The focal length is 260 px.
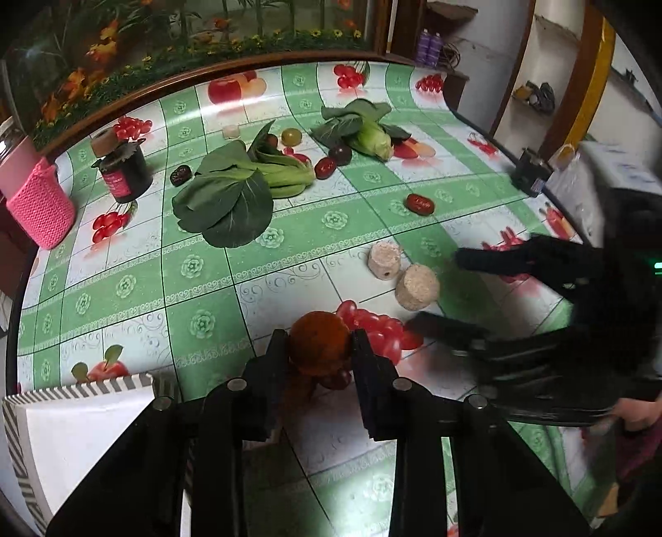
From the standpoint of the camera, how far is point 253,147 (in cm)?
23.5

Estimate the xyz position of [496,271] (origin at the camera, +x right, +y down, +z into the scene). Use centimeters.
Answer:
(12.8, 0.0, 15.2)

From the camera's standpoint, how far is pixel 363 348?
10.2cm

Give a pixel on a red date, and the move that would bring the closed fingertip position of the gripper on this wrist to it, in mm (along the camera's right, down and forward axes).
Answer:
[325, 167], offset (7, -139, 112)

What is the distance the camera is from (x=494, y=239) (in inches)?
8.77

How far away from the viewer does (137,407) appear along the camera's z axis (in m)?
0.120

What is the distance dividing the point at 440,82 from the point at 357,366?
579 mm

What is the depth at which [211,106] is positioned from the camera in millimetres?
306

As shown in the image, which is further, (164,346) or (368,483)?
(164,346)

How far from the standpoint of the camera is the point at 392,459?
12.0cm

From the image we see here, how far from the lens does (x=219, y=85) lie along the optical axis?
0.288 m

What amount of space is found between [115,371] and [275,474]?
13.6cm

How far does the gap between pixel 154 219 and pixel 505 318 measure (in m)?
0.343

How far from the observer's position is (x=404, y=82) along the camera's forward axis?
374 mm

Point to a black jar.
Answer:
(126, 174)

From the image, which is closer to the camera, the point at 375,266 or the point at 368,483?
the point at 368,483

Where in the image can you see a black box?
[530,169]

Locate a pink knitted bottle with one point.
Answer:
(39, 203)

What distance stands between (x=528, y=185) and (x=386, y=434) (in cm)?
40.2

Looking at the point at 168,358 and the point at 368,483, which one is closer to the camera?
the point at 368,483

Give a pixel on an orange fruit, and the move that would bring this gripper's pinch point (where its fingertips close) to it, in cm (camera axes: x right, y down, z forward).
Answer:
(319, 347), offset (0.0, 0.0, -1.8)

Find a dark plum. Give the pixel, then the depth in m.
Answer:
[341,154], 0.255 m

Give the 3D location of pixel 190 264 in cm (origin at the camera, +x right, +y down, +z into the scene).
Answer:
(-10.4, -0.5, 18.8)
